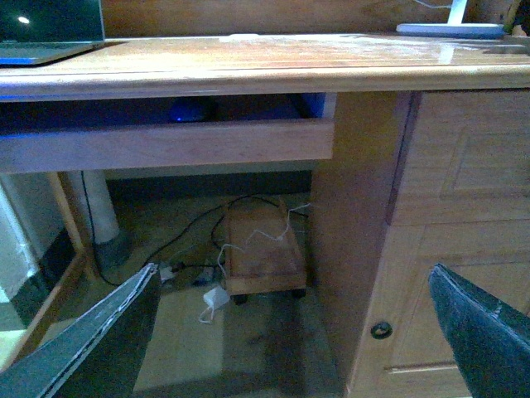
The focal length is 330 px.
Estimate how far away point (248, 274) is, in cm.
100.9
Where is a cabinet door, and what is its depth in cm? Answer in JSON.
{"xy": [447, 249], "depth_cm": 51.5}
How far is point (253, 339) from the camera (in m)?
0.92
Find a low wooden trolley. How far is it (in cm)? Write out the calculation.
Position in the image: (261, 258)
Edges: (225, 248), (297, 242)
Apparent span = √((297 - 225)² + (248 - 242)²) = 72 px
Real span ≈ 24.3 cm
Distance = focal length · real span / apparent span = 330 · 24.3 / 72 = 111.4 cm
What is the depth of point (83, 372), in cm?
6.5
